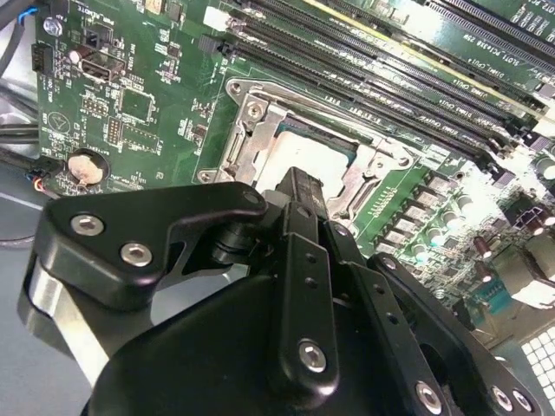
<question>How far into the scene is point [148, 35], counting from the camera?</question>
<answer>About 15.8 cm.</answer>
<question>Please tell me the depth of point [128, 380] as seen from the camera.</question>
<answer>About 5.2 cm.</answer>
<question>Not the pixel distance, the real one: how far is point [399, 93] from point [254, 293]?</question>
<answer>About 12.5 cm.</answer>
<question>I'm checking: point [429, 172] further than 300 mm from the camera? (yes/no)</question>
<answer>No.</answer>
